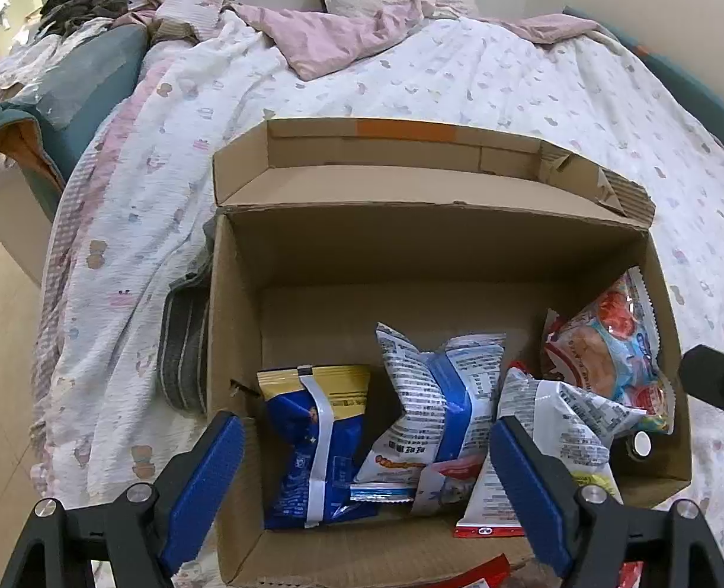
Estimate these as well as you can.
I'd like the distance from the camera to the spot at [324, 196]. 189 mm
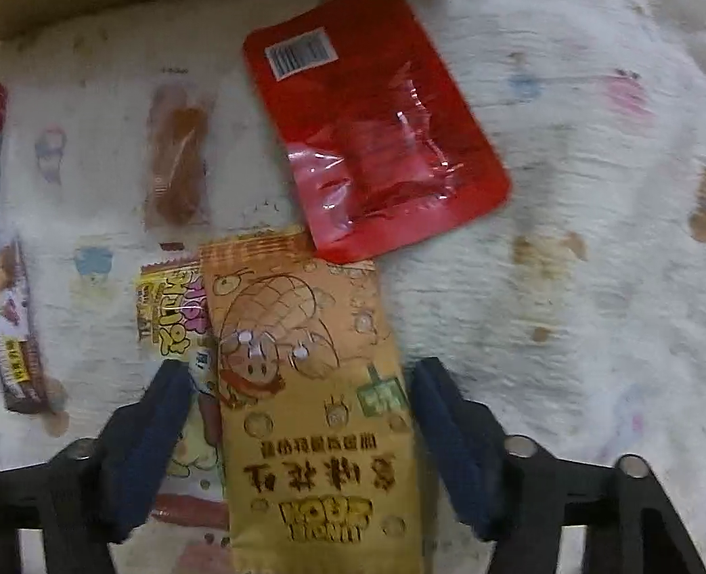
I'd like the distance from the camera to the spot at [163, 47]. 121 mm
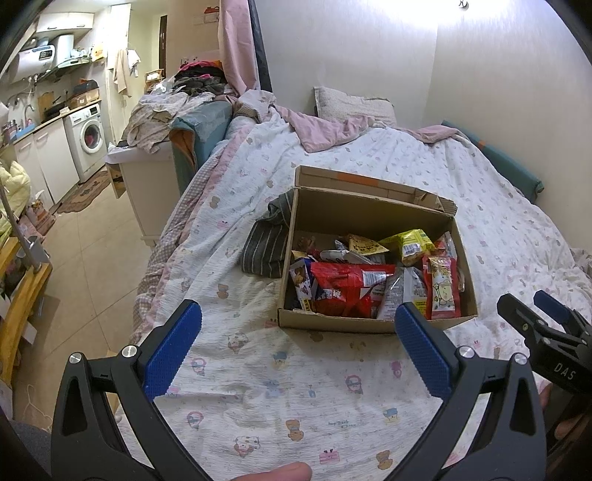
I'd like the distance from the camera to the spot at [390, 246]. 336 mm
